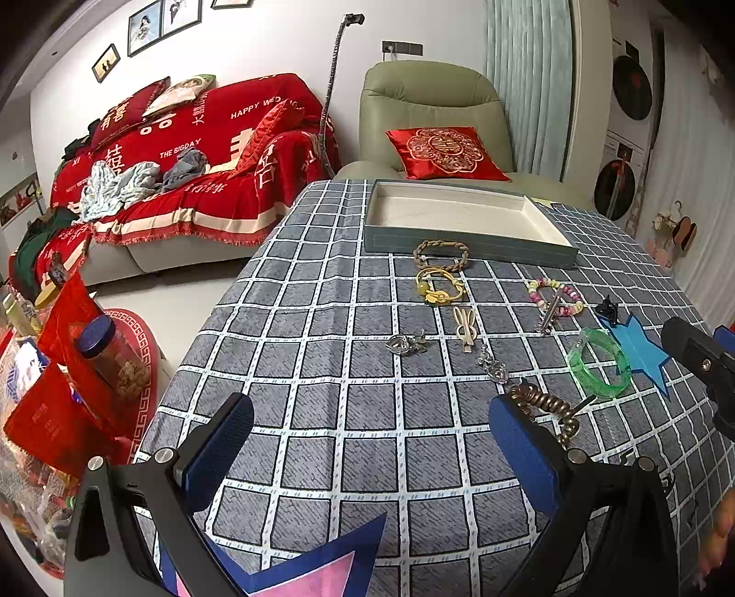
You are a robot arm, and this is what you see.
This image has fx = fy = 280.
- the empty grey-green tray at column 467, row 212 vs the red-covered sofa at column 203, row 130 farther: the red-covered sofa
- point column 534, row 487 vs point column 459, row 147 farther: point column 459, row 147
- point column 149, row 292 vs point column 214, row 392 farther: point column 149, row 292
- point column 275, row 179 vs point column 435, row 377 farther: point column 275, row 179
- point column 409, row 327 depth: 246 millimetres
